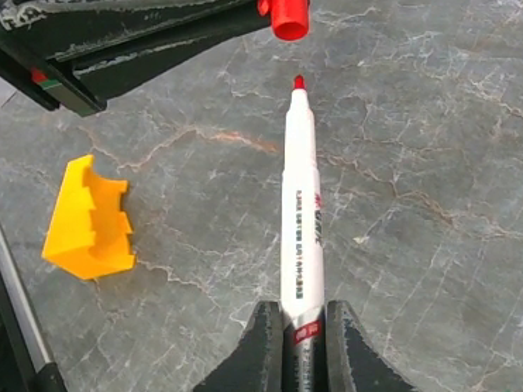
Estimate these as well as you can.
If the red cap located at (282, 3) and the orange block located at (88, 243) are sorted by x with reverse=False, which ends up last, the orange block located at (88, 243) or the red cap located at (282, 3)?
the red cap
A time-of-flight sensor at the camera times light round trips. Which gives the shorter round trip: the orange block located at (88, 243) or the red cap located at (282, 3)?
the red cap
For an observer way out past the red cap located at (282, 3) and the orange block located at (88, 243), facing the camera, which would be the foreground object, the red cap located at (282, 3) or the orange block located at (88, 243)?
the orange block
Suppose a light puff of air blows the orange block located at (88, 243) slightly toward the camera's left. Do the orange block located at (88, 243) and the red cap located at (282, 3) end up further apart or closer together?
further apart
